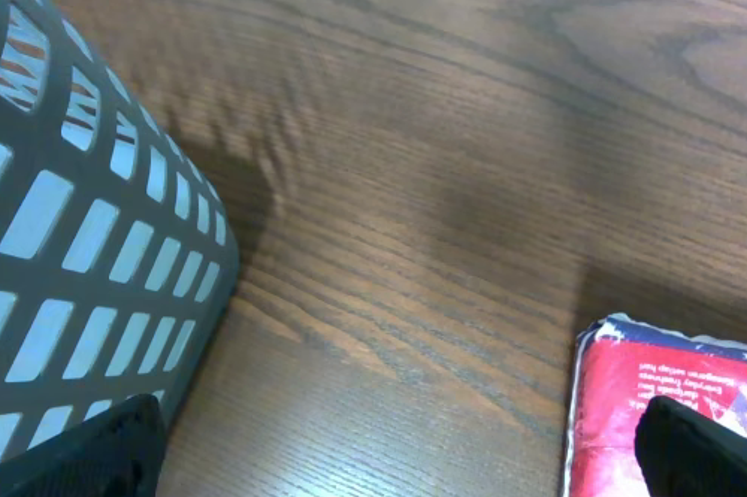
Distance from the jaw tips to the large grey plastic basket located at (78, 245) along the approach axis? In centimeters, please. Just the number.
6.5
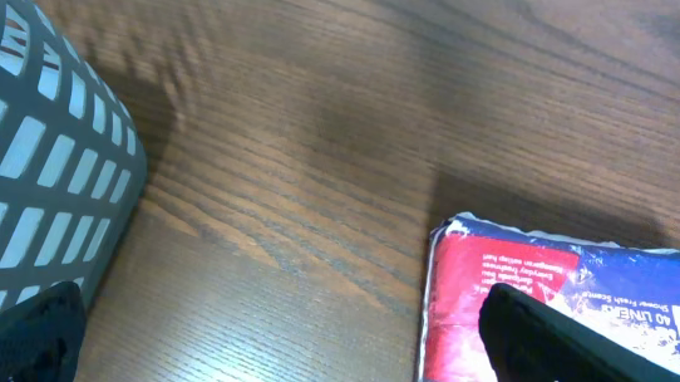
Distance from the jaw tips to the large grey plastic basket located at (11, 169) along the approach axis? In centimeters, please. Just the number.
6.5
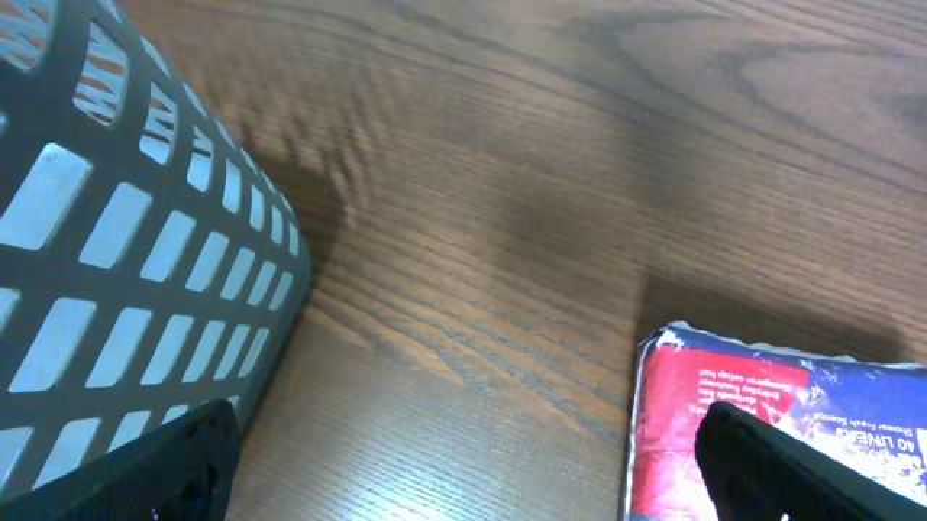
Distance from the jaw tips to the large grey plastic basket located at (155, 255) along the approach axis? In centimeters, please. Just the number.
6.5
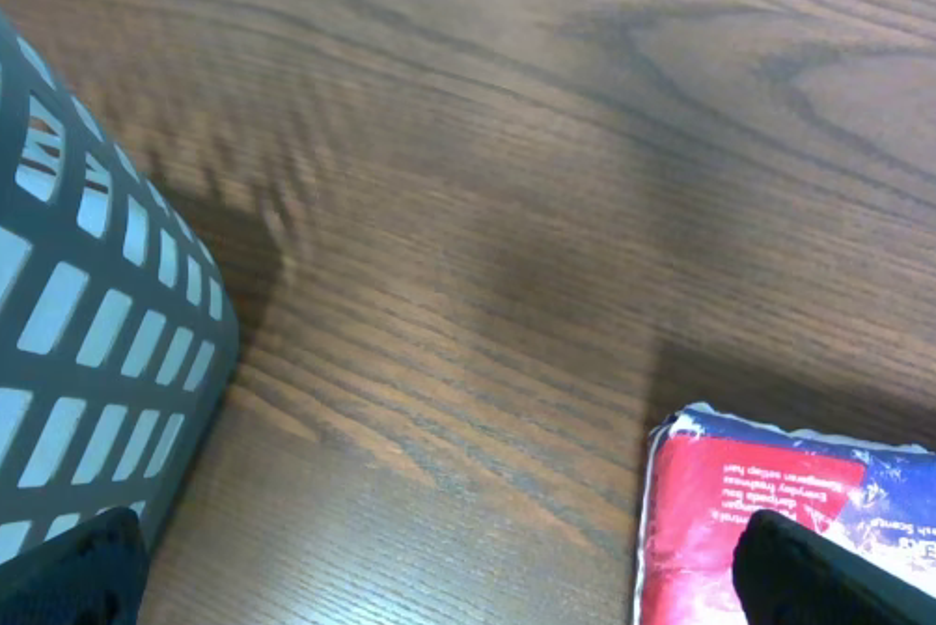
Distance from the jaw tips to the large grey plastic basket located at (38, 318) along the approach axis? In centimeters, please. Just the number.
6.5
